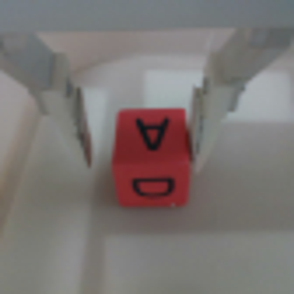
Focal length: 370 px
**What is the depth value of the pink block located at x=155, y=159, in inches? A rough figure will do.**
7

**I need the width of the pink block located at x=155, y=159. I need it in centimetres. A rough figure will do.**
3

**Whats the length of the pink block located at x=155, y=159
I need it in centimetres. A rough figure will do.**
5

